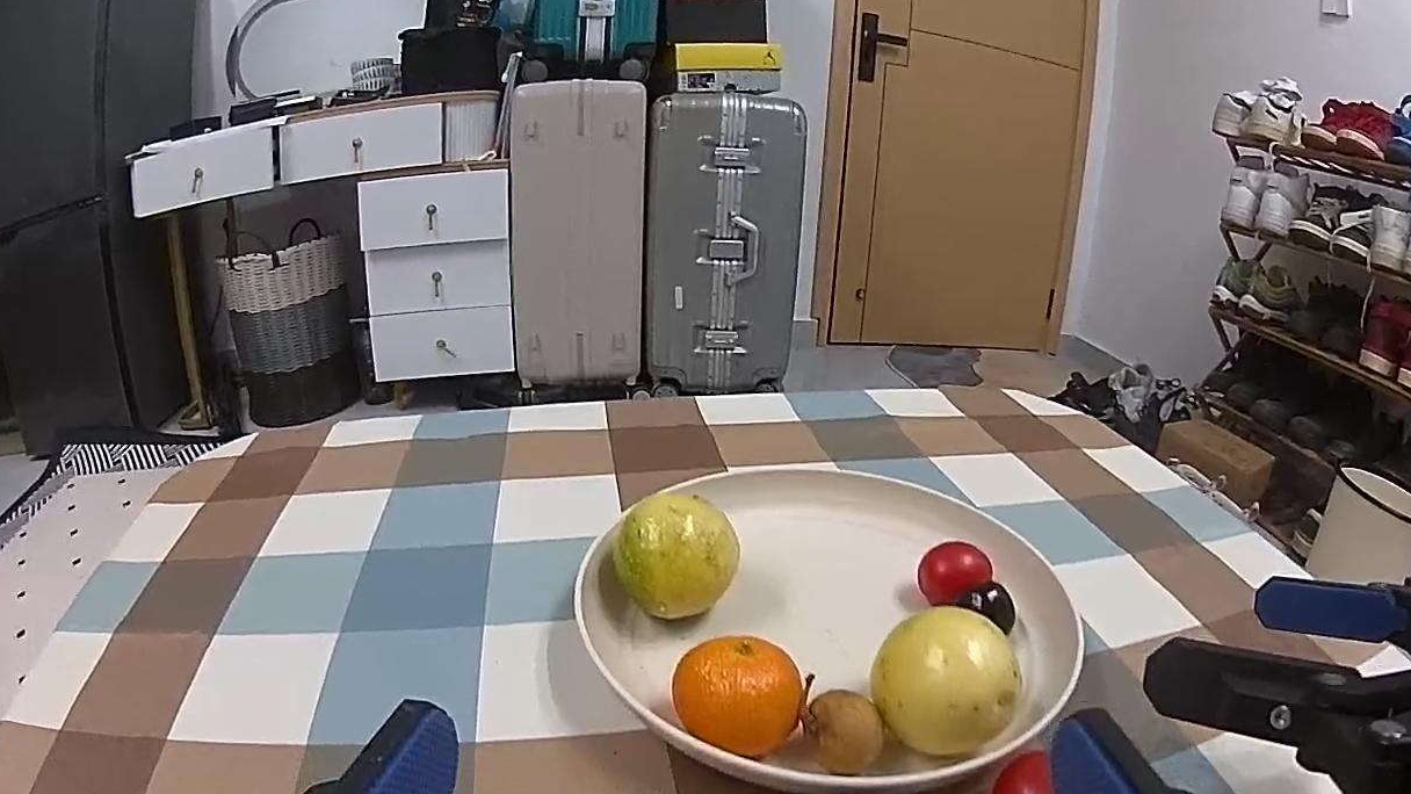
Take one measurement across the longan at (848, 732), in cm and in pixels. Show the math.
True span ≈ 3.0 cm
Edges: (811, 732), (884, 732)
Span in the image = 884 − 811 = 73 px
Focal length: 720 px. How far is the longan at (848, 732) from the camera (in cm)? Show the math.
Distance from the camera = focal length × true span ÷ span in the image = 720 × 3.0 ÷ 73 = 29.6 cm
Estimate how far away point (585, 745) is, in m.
0.297
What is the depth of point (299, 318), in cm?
197.2
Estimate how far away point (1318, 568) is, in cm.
127.4
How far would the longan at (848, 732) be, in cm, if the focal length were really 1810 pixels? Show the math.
Distance from the camera = focal length × true span ÷ span in the image = 1810 × 3.0 ÷ 73 = 74.4 cm
